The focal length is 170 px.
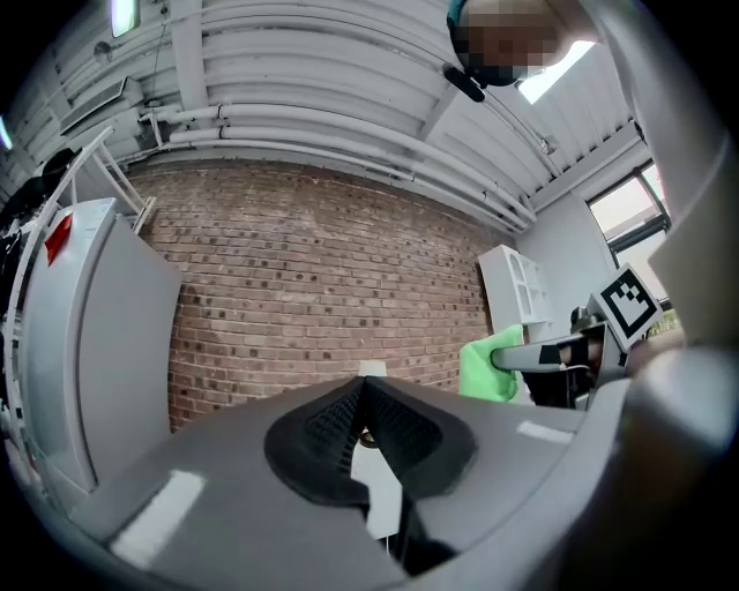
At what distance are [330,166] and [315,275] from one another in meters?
1.02

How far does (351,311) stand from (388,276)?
13.83 inches

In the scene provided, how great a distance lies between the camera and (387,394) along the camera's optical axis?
0.08 m

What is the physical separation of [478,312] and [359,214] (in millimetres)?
1287

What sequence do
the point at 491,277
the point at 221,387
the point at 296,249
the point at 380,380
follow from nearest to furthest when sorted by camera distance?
the point at 380,380
the point at 221,387
the point at 296,249
the point at 491,277

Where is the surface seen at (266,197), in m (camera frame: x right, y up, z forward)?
(-0.678, 0.644, 0.993)

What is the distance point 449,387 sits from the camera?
1059mm

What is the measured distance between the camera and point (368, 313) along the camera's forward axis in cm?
101.3

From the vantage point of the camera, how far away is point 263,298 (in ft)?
2.73

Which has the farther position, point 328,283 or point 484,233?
point 484,233

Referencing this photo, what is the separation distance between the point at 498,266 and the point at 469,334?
0.65 metres

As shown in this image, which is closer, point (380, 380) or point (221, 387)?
point (380, 380)

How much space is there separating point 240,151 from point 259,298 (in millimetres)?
1291

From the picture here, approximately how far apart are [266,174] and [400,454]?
5.156 feet

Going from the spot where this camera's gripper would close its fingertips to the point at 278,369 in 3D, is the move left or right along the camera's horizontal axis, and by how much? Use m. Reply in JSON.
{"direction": "left", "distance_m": 0.438}

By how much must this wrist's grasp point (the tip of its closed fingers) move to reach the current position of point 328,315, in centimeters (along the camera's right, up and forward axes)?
(-21.6, -6.9, 81.8)

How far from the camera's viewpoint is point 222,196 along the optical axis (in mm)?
881

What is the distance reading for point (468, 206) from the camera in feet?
6.02

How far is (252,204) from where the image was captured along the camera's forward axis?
37.18 inches

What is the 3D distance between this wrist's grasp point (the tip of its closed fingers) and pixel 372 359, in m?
0.89

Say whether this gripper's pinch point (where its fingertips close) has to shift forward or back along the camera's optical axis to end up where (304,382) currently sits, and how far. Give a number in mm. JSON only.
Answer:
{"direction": "forward", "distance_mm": 673}

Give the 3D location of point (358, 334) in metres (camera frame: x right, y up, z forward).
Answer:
(-0.047, -0.229, 0.955)

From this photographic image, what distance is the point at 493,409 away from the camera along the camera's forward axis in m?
0.05

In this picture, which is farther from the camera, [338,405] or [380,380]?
[380,380]

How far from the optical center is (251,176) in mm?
998

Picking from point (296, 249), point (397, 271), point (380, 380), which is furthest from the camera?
point (397, 271)

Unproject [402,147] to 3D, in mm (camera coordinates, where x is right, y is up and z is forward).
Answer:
(320, 1320, 1283)
